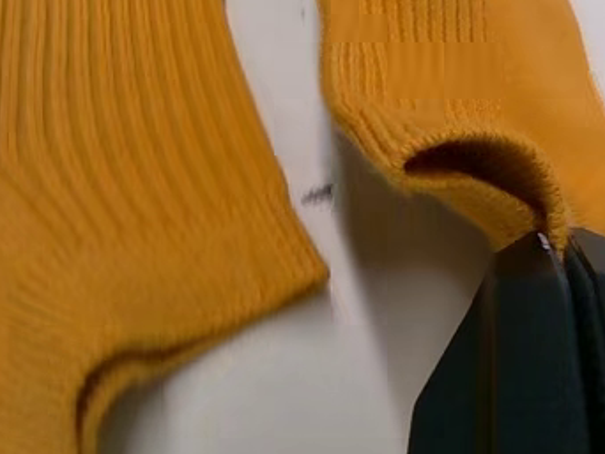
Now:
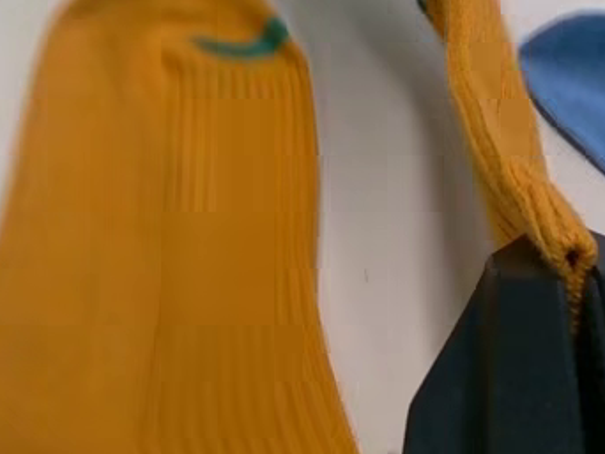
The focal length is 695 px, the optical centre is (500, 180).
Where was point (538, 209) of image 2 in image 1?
moved
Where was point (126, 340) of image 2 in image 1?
out of view
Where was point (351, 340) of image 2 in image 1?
[270, 57]
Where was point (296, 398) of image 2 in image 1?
[201, 112]
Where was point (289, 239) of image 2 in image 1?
out of view
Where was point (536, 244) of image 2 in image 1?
on the gripper
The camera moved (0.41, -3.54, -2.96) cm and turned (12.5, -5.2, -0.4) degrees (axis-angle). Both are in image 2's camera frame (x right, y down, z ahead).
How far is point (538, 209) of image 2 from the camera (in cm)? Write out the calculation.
Match in image 1: it moved, so can't triangulate
Estimated depth ≈ 8.5 cm
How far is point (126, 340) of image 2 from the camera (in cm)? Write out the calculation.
Match in image 1: out of view, so can't triangulate
Estimated depth ≈ 15.6 cm
